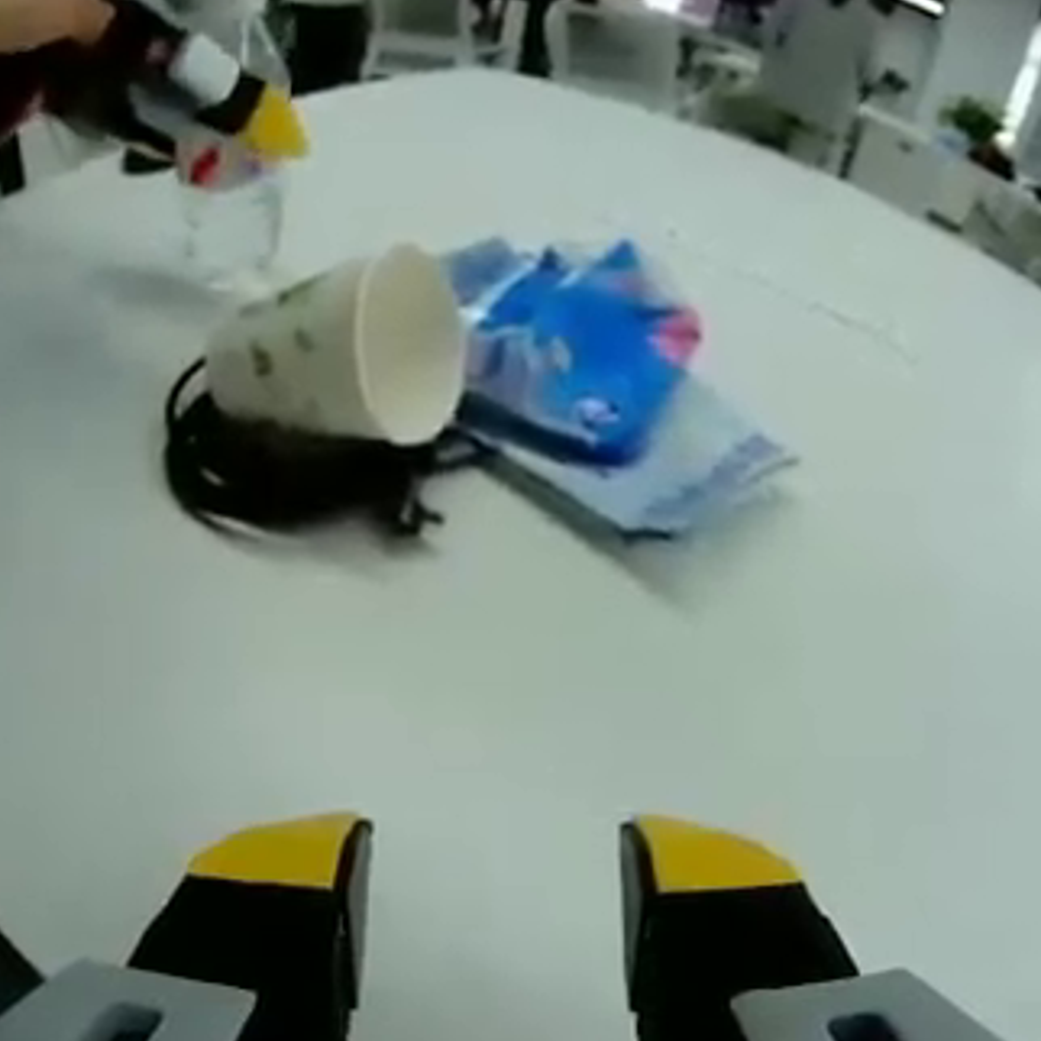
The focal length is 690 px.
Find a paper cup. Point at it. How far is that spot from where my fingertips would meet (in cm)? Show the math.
Where the fingertips would meet: pixel (537, 777), depth ≈ 12.8 cm
Paper cup: pixel (357, 354), depth ≈ 21.0 cm
Ahead = object depth − fingertip depth = 21.0 − 12.8 = 8.2 cm
Right of the fingertips ≈ -5.0 cm
Down from the fingertips ≈ -10.1 cm
Straight-line distance = √(ahead² + right² + down²) = √(8.2² + (-5.0)² + (-10.1)²) = 13.9 cm
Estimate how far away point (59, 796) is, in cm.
15.8
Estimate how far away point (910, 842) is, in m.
0.179
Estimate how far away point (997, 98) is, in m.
3.556
